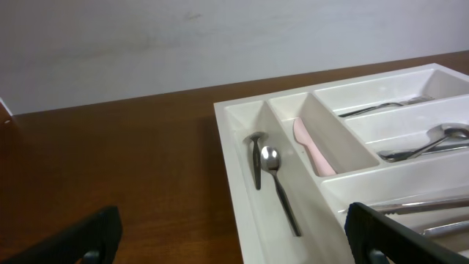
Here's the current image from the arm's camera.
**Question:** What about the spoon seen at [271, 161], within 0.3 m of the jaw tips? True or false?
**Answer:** true

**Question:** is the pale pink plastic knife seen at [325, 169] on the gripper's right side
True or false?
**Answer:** true

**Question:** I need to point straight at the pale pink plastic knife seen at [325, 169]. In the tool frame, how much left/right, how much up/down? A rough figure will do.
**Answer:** 0.12 m right / 0.12 m down

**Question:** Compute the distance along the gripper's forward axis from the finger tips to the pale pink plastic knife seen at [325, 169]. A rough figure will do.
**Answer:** 0.20 m

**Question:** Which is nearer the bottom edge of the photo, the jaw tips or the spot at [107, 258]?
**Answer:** the spot at [107, 258]

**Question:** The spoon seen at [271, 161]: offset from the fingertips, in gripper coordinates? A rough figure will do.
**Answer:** 0.05 m right / 0.11 m down / 0.21 m forward

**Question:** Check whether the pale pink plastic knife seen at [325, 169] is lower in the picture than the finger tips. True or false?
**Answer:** false

